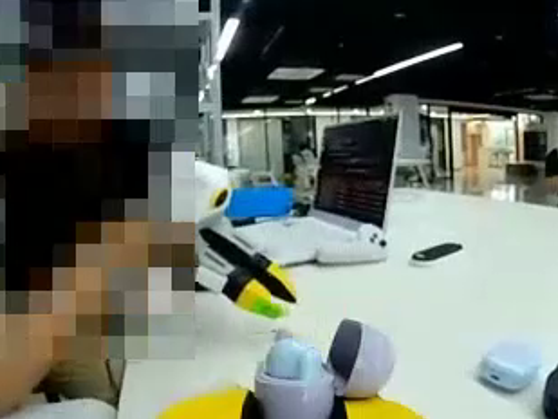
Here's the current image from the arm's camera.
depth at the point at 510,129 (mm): 4726
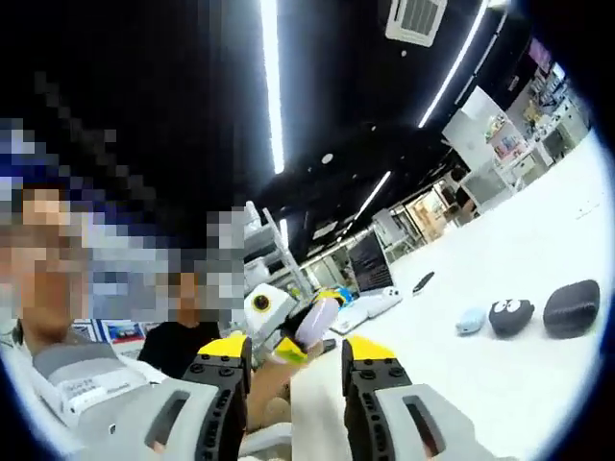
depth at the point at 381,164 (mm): 4010
